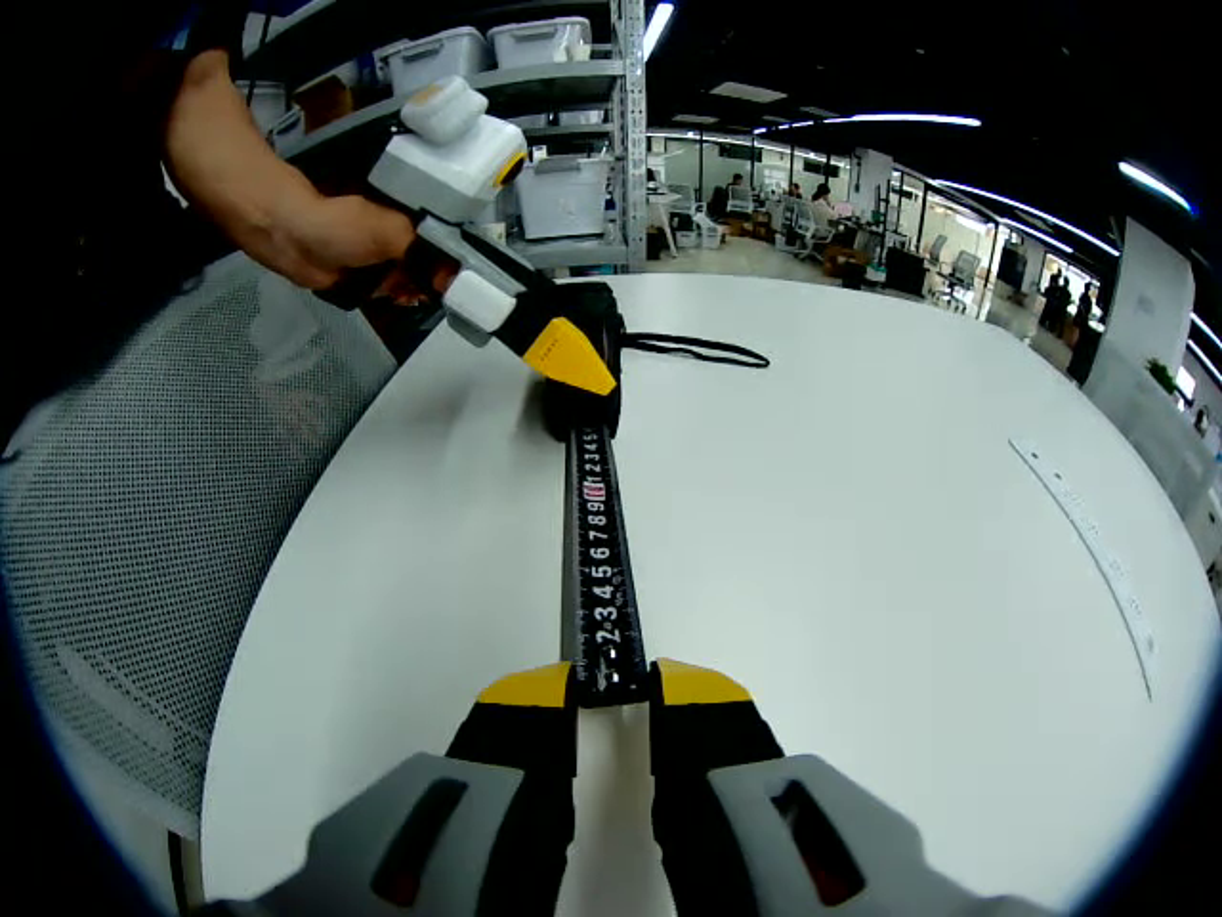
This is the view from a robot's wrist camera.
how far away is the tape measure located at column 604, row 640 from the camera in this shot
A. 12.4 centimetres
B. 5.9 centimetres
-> A
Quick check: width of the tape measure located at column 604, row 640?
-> 2.4 centimetres
